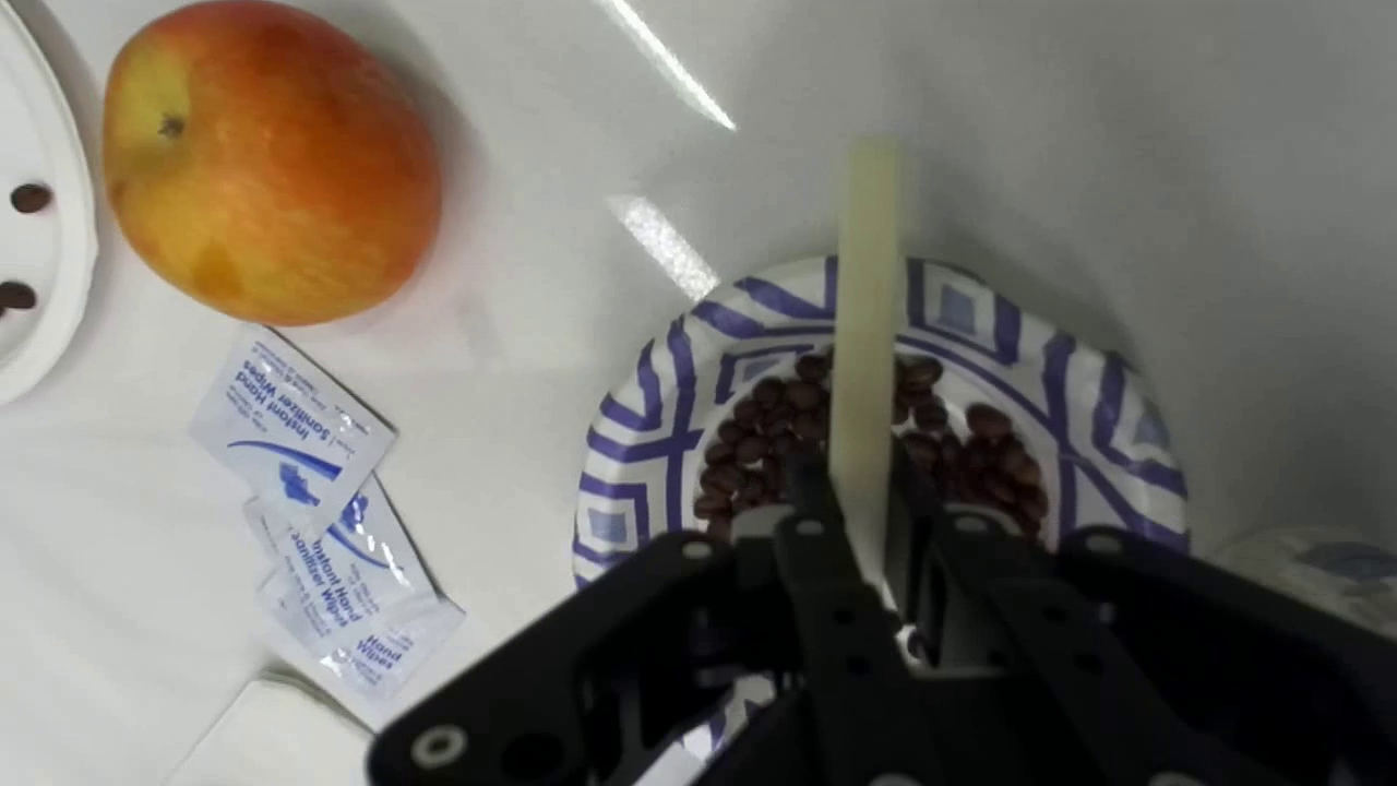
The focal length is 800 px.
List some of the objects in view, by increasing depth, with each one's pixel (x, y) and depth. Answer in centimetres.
blue patterned paper bowl: [1101, 449]; 19.0 cm
brown bean: [926, 373]; 20.9 cm
brown bean: [1028, 472]; 21.0 cm
brown bean: [986, 420]; 21.1 cm
brown bean: [1033, 503]; 21.2 cm
brown bean: [810, 368]; 21.6 cm
brown bean: [934, 415]; 21.6 cm
brown bean: [802, 395]; 22.0 cm
brown bean: [769, 392]; 22.1 cm
brown bean: [751, 449]; 22.6 cm
brown bean: [724, 478]; 23.0 cm
brown bean: [705, 507]; 23.3 cm
brown bean: [33, 198]; 25.3 cm
white paper plate: [52, 250]; 25.5 cm
hand sanitizer wipe packet: [299, 439]; 26.1 cm
hand sanitizer wipe packet: [332, 585]; 27.1 cm

